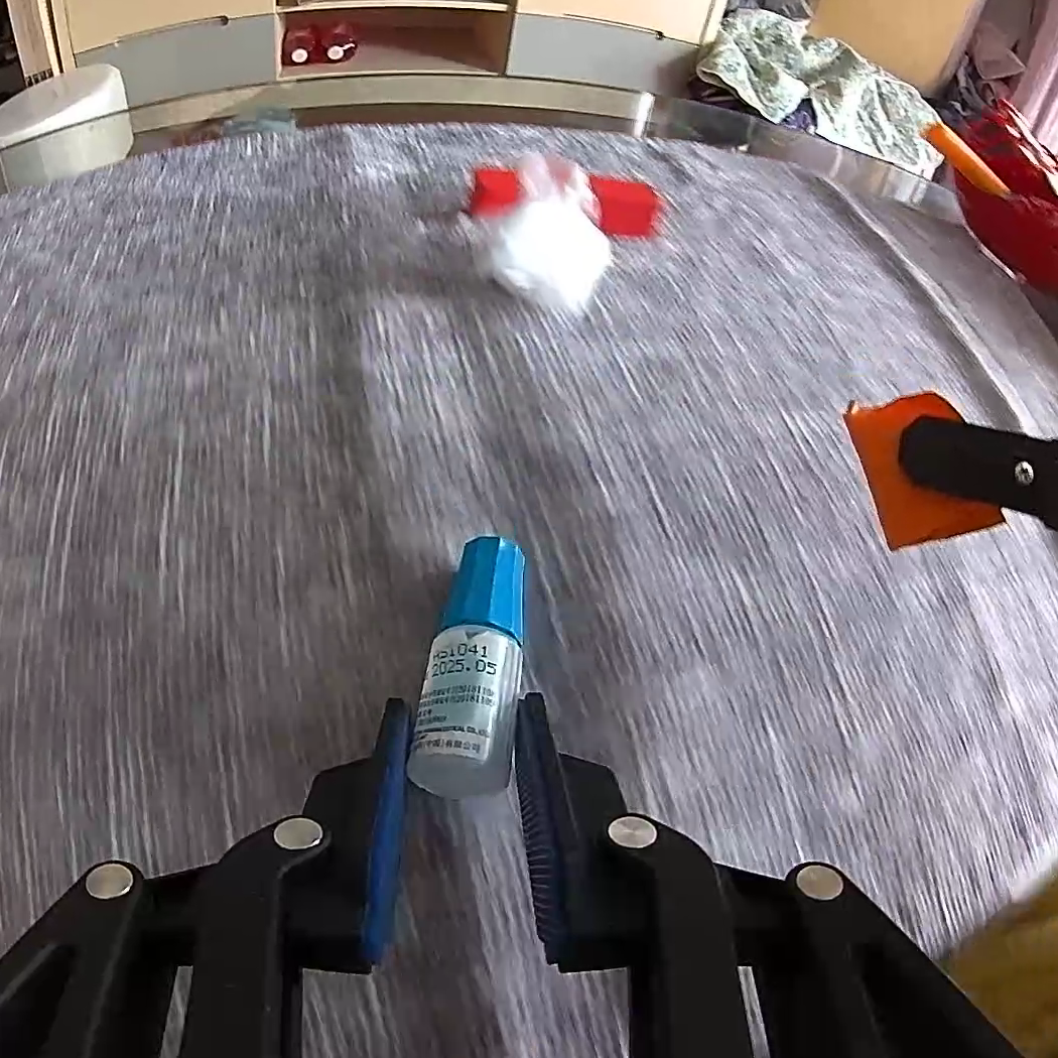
What is the Euclidean distance between the red box at (629, 204) and the grey cloth at (64, 515)? -> 23.5 centimeters.
Seen from the camera, which is farther off, the grey cloth or the small bottle? -> The grey cloth.
Verify: width of the small bottle > 0.8 centimeters? -> Yes.
Report the depth value at the red box. -> 22.0 centimeters.
